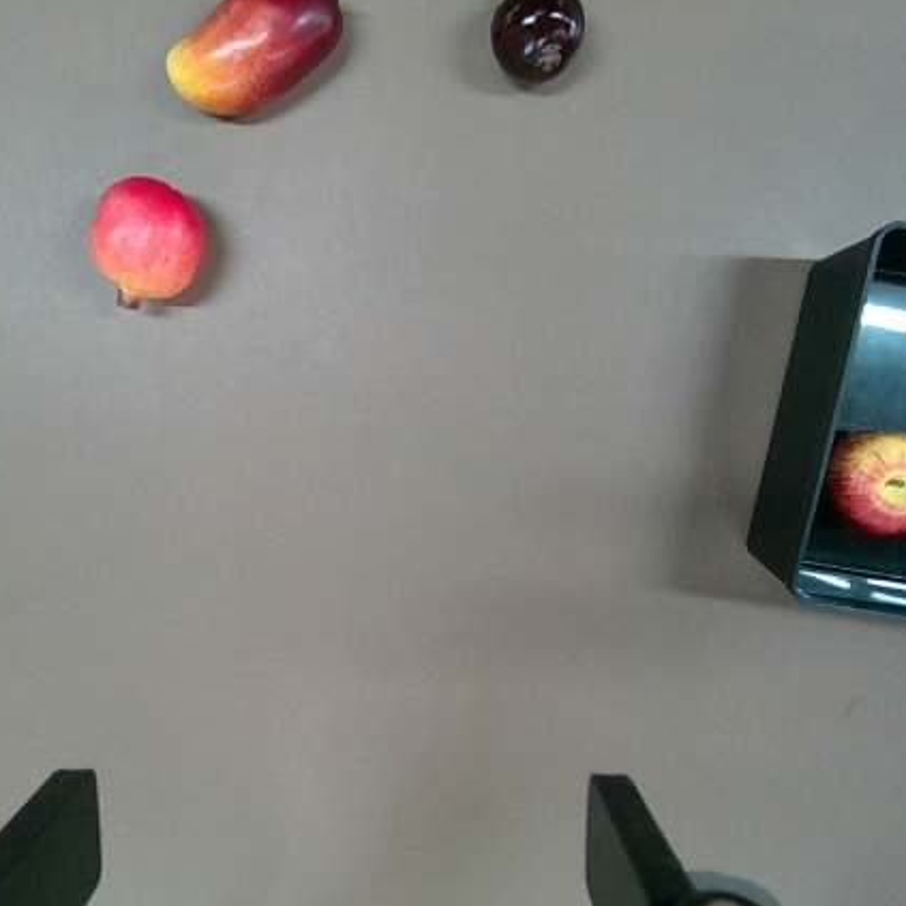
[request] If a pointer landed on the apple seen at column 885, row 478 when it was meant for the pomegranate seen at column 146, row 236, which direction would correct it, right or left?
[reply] Left.
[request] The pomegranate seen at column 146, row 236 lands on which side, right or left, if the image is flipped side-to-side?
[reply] Right.
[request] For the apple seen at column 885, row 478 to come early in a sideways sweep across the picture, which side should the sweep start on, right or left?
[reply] Right.
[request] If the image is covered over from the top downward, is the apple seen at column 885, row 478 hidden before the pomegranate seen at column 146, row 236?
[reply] No.
